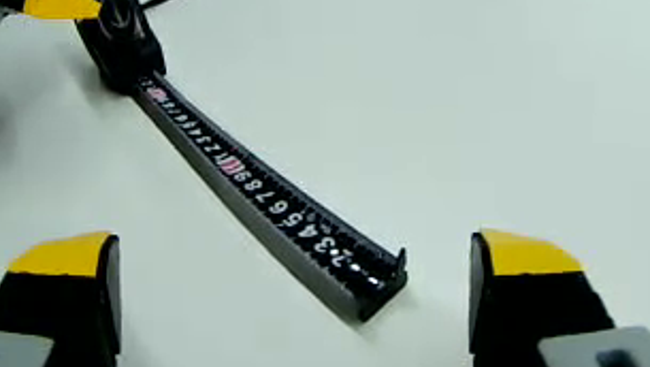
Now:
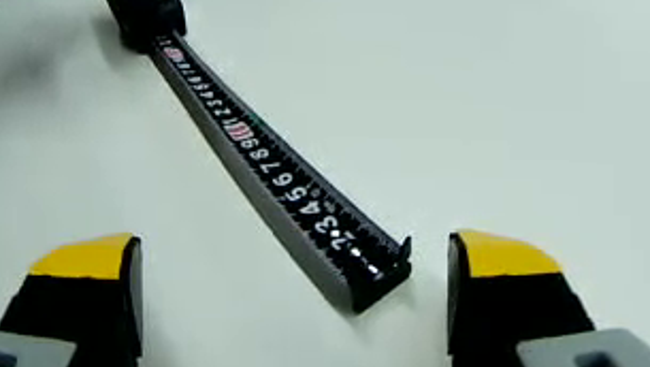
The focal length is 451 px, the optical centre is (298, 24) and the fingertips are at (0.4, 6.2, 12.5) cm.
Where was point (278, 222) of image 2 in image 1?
[278, 247]
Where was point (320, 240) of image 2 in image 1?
[321, 259]
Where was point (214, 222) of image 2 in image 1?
[216, 252]
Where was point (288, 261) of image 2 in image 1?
[291, 280]
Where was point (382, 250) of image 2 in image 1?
[379, 262]
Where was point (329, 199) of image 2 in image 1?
[324, 222]
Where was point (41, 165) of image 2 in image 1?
[36, 209]
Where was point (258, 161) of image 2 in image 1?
[253, 191]
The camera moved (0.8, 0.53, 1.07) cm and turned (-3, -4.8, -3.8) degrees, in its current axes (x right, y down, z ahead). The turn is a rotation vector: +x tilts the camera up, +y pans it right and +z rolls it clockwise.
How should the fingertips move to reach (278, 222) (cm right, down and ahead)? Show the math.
In image 1: (278, 247)
Lens distortion: large, but it mostly cancels out here
Corrected for the turn = (278, 247) rotated by (3, 4.8, 3.8) degrees = (302, 218)
Shift in x = 302 - 278 = 24 px
Pixels from centre = 302 - 298 = 4 px
Depth = (focal length * move right - pixels from centre * move ahead) / shift = (451 * 0.8 - 4 * 1.07) / 24 = (360.8 - 4.28) / 24 = 356.52 / 24 = 14.9 cm
Right of the camera: about -0.7 cm
Down from the camera: about 7.0 cm
Offset = (right, down, depth) - fingertips = (-0.7, 7.0, 14.9) - (0.4, 6.2, 12.5) = (-1.1, 0.8, 2.4) cm
Would closing now pinch that exact spot? no
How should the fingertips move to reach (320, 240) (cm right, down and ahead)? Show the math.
In image 1: (321, 259)
Lens distortion: large, but it mostly cancels out here
Corrected for the turn = (321, 259) rotated by (3, 4.8, 3.8) degrees = (343, 233)
Shift in x = 343 - 320 = 23 px
Pixels from centre = 343 - 298 = 45 px
Depth = (focal length * move right - pixels from centre * move ahead) / shift = (451 * 0.8 - 45 * 1.07) / 23 = (360.8 - 48.15) / 23 = 312.65 / 23 = 13.6 cm
Right of the camera: about 0.7 cm
Down from the camera: about 7.0 cm
Offset = (right, down, depth) - fingertips = (0.7, 7.0, 13.6) - (0.4, 6.2, 12.5) = (0.3, 0.8, 1.1) cm
Would closing now pinch that exact spot? maybe
